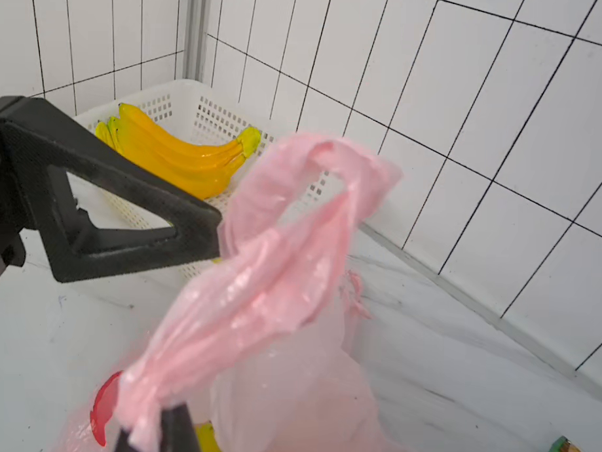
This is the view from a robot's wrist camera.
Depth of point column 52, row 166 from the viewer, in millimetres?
123 mm.
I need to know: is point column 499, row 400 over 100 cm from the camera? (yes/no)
No.
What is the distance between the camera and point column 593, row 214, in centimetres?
57.0 cm.
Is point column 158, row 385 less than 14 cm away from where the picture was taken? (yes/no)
Yes.
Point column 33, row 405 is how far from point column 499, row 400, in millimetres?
469 mm.
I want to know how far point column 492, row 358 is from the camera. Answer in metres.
0.596 m.
